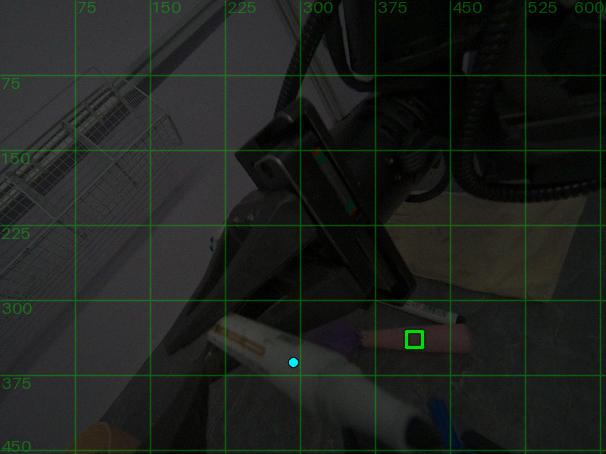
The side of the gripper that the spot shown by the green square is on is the right.
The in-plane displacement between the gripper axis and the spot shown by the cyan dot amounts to 7 millimetres right and 31 millimetres up.
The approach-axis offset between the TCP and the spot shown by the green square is 137 millimetres.
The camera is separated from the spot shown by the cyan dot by 67 millimetres.
